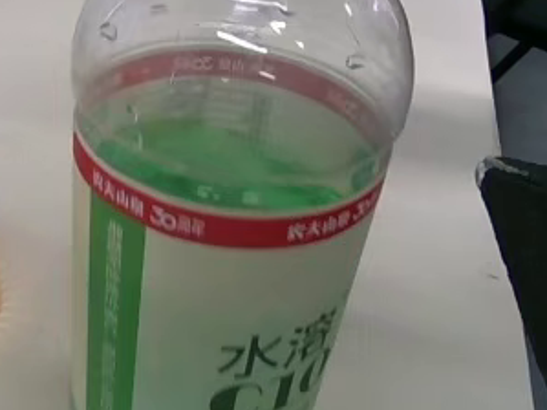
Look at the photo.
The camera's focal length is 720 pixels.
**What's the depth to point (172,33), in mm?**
127 millimeters

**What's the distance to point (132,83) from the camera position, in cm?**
13.0 centimeters

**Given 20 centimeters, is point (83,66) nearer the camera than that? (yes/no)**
yes

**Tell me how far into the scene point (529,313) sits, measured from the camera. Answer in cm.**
9.5 centimeters

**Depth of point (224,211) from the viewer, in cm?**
13.5 centimeters

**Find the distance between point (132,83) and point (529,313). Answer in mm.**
75 millimeters

